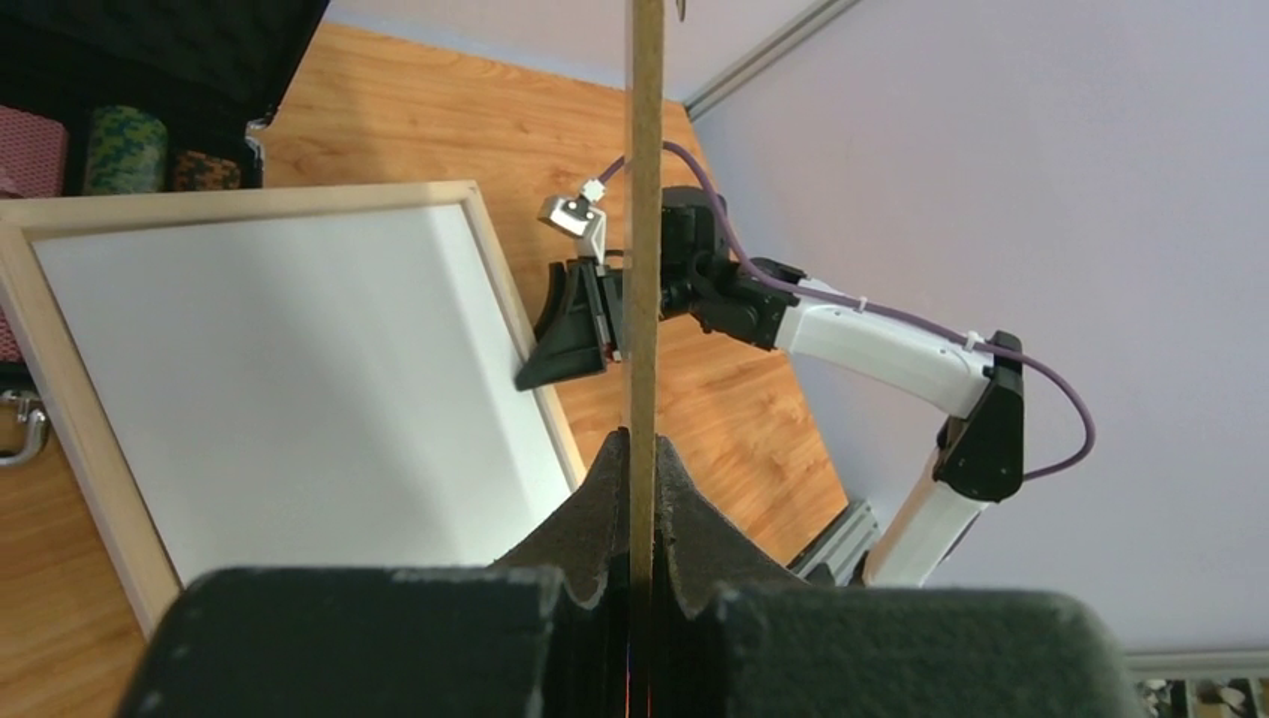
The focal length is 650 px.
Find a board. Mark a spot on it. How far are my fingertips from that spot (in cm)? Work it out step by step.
Where the fingertips would meet: at (640, 441), depth ≈ 14.9 cm
Board: at (297, 337), depth ≈ 45.1 cm
Forward = object depth - fingertip depth = 45.1 - 14.9 = 30.2 cm
Right of the fingertips ≈ -24.4 cm
Down from the fingertips ≈ -3.7 cm
Total distance = sqrt(forward^2 + right^2 + down^2) = sqrt(30.2^2 + (-24.4)^2 + (-3.7)^2) = 39.0 cm
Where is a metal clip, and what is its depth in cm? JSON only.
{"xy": [24, 400], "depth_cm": 34.1}
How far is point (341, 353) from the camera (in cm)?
47.1
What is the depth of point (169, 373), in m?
0.39
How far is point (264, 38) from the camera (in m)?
0.43
